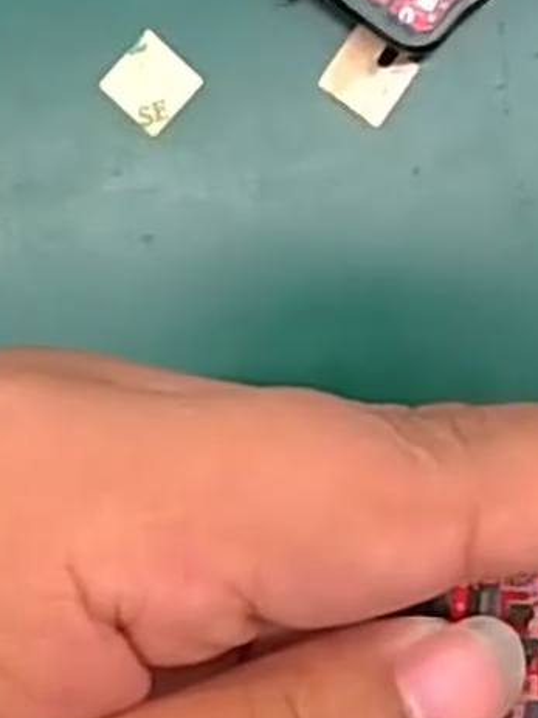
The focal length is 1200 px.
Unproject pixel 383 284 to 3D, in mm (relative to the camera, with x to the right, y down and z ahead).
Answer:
(24, -15, 251)

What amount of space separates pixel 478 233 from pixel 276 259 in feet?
0.14

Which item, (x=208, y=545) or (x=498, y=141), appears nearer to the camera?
(x=208, y=545)

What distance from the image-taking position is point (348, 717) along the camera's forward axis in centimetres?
12.3

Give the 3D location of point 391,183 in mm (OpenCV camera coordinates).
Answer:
(25, -36, 249)

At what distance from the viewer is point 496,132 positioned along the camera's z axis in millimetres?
248

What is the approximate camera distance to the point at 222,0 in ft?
0.81

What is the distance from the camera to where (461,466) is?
0.384 ft

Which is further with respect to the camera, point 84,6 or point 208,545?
point 84,6

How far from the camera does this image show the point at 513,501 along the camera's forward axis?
0.12 meters

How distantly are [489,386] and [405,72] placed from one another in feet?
0.22

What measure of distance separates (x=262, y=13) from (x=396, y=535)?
0.517 ft

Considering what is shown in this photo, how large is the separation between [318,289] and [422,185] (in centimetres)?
3.0

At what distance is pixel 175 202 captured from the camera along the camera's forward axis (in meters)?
0.25

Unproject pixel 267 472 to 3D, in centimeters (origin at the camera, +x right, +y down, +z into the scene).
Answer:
(0.0, 1.1, 11.2)

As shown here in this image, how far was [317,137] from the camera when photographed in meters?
0.25

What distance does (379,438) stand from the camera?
11.6 cm

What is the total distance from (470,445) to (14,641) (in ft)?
0.16

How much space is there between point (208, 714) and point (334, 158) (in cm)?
15.3

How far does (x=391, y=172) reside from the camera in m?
0.25

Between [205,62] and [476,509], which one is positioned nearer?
[476,509]
